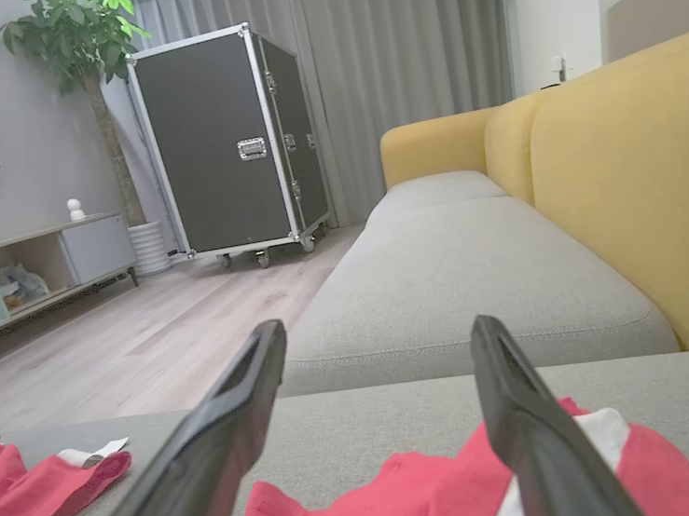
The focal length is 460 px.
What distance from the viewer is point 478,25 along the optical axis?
10.723ft

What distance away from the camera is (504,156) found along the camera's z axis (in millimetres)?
1823

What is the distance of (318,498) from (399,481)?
0.07 metres

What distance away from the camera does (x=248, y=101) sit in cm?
256.8

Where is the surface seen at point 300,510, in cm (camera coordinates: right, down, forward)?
(-2.5, 14.6, 25.5)

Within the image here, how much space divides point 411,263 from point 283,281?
1573 millimetres

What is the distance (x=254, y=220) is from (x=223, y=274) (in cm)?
40.7

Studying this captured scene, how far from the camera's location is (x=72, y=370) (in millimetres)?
1787

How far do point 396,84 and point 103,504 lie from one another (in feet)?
11.43

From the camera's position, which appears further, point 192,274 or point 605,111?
point 192,274

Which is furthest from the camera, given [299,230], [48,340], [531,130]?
[299,230]

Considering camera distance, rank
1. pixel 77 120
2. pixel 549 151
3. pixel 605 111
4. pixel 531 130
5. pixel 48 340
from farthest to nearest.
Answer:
pixel 77 120 → pixel 48 340 → pixel 531 130 → pixel 549 151 → pixel 605 111

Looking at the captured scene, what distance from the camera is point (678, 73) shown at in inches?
22.92

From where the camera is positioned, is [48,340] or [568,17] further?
[48,340]

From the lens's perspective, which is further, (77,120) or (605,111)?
(77,120)

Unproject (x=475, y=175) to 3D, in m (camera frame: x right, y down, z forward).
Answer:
(0.667, -0.418, 2.351)

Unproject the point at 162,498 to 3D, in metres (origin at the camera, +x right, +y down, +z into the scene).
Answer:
(-0.027, 0.036, 0.067)

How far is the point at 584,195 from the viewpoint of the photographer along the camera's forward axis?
0.96 meters

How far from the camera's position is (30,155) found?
112.28 inches

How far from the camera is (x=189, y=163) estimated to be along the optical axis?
8.900 ft

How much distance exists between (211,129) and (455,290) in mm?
2268

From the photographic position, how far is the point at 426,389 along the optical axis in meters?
0.42

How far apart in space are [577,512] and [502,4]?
3.76 m
